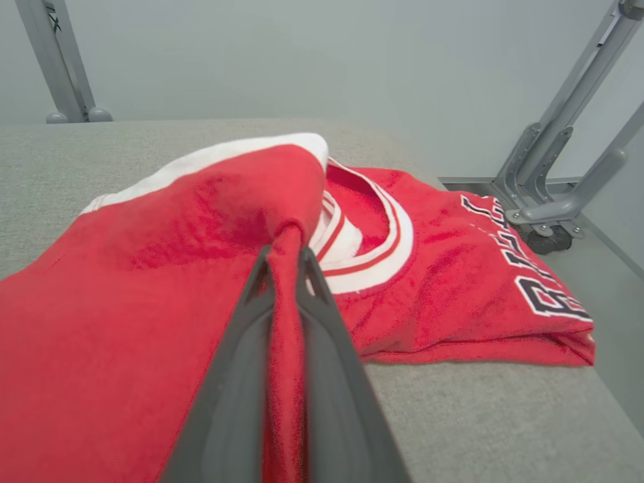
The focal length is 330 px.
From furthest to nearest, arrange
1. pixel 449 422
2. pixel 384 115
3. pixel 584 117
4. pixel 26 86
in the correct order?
pixel 584 117 → pixel 384 115 → pixel 26 86 → pixel 449 422

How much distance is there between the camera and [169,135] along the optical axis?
0.29 m

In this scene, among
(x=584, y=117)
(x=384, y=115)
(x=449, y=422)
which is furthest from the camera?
(x=584, y=117)

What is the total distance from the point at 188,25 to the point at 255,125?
0.32m

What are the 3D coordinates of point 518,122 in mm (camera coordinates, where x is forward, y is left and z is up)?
(852, -490, 299)

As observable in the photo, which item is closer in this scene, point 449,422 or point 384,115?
point 449,422

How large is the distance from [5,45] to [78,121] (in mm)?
147

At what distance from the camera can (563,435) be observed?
0.17 meters

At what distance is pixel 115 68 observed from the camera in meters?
0.52

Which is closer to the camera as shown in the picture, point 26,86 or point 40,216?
point 40,216

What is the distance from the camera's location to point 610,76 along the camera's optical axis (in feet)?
2.65

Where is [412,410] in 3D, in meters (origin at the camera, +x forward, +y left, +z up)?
(0.165, -0.044, -0.083)

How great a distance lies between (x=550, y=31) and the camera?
2.266ft

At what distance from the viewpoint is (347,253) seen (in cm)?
18.6

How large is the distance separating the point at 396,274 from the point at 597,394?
13.2 centimetres

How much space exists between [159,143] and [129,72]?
37.5 cm

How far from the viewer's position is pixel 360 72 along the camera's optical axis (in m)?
0.65

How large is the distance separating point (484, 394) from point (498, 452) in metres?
0.03

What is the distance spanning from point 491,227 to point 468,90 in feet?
2.06

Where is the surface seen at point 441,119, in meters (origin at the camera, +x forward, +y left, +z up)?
(0.781, -0.275, 0.284)

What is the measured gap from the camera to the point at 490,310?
0.632 feet

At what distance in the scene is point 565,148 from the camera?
952 mm

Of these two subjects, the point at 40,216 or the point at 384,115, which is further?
the point at 384,115
